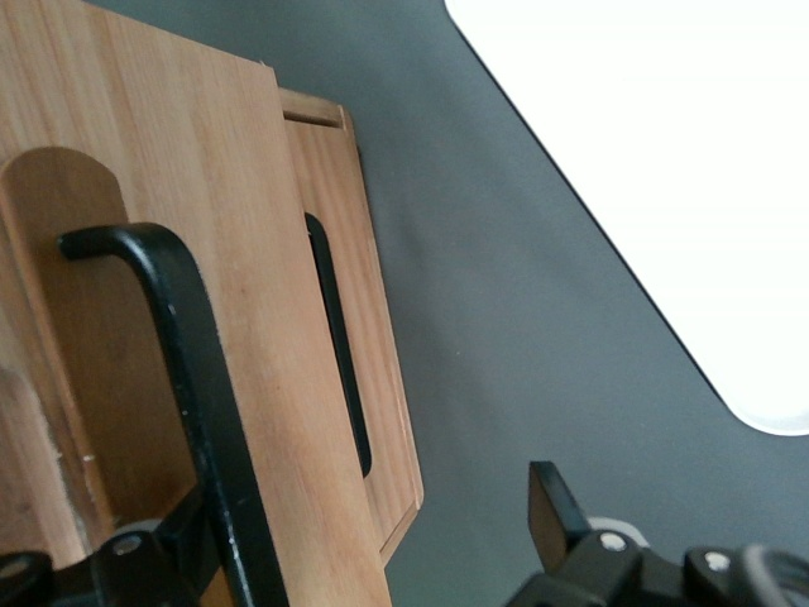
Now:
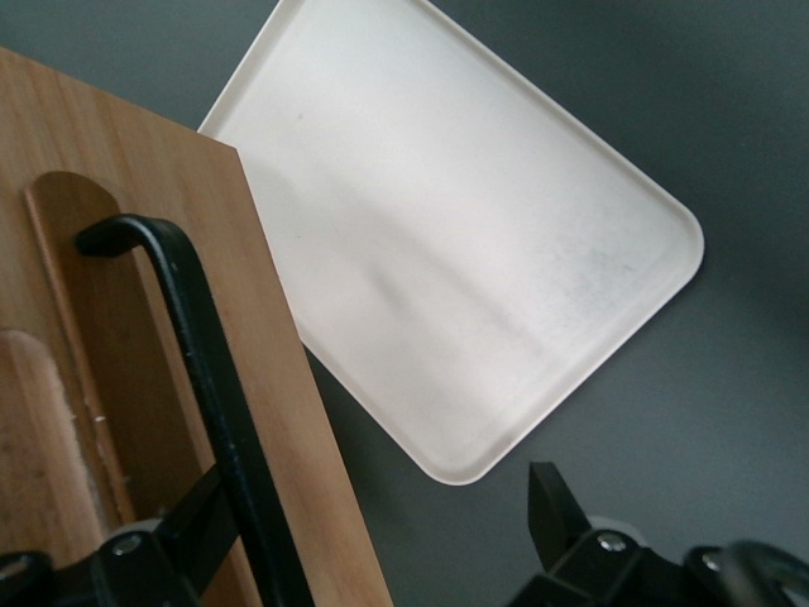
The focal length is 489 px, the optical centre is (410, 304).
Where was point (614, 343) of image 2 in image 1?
out of view
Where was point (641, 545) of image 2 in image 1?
on the gripper
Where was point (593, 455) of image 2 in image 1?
out of view
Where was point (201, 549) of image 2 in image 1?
on the gripper
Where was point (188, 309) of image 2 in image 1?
moved
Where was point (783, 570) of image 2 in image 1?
on the gripper
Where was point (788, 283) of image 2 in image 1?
out of view
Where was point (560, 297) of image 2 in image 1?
out of view
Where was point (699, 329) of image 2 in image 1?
out of view
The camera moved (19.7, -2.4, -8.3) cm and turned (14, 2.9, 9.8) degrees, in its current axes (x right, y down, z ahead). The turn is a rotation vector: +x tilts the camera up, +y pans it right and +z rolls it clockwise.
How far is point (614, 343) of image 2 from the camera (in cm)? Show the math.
Match in image 1: out of view, so can't triangulate
Depth ≈ 34.3 cm
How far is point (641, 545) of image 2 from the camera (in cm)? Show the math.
Match in image 1: it moves with the camera, so can't triangulate
Depth ≈ 9.5 cm
